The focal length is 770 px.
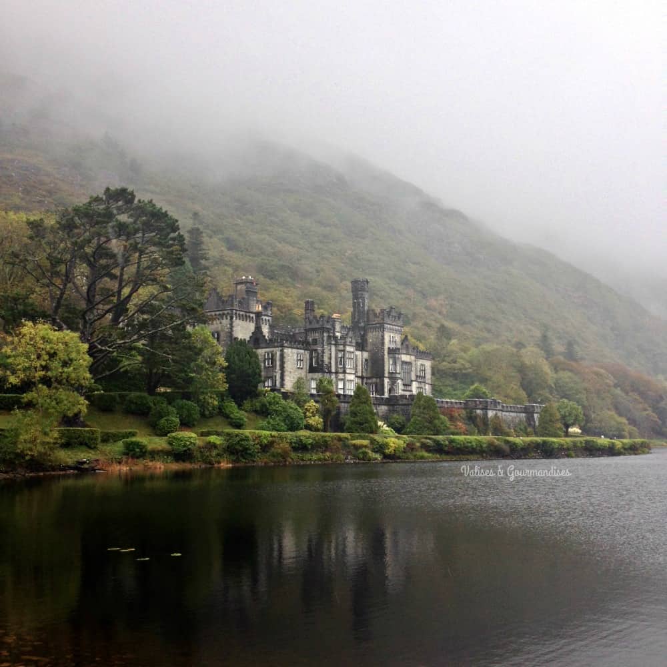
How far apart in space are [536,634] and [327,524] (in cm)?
1760

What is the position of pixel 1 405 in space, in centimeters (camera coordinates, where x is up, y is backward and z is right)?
(-626, -6744, -2898)

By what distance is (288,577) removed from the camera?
1024 inches

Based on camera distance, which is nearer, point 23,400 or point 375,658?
point 375,658

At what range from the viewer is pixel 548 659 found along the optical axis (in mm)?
18734

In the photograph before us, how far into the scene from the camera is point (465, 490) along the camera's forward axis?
181 ft

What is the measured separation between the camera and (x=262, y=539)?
1288 inches

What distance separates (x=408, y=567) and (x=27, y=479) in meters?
35.2

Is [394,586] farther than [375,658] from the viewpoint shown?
Yes

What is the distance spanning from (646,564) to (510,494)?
945 inches

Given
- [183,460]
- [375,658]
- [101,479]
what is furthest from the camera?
[183,460]

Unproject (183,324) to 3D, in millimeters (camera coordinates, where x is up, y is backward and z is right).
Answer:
(920, -78875, -15293)

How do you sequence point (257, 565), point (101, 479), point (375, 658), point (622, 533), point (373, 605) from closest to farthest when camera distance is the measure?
point (375, 658), point (373, 605), point (257, 565), point (622, 533), point (101, 479)

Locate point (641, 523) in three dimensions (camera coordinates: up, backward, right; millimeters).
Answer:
(-10205, -41531, 16589)

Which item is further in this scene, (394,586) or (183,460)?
(183,460)

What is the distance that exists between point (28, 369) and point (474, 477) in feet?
128

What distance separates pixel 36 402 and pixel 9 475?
792cm

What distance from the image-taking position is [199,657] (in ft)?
59.9

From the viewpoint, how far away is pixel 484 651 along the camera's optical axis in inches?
752

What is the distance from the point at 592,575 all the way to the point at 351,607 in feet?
34.6

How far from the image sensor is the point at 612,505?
1923 inches

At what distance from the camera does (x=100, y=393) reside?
77.8 metres

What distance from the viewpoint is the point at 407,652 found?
1880 centimetres
